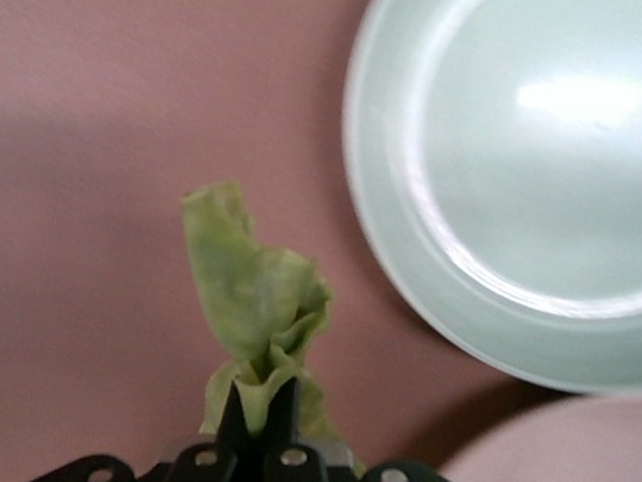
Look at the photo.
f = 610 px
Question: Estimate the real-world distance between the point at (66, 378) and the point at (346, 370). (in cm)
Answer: 12.2 cm.

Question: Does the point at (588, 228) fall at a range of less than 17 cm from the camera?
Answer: No.

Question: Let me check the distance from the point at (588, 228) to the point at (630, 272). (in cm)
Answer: 2.5 cm.

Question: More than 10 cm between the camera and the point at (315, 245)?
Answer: Yes.

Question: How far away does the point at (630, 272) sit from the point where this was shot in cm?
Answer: 24.3 cm.

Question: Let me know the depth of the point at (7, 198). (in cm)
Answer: 24.7 cm.

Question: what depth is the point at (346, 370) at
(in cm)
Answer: 26.0 cm.

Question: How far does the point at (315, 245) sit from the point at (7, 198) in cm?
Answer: 13.0 cm.

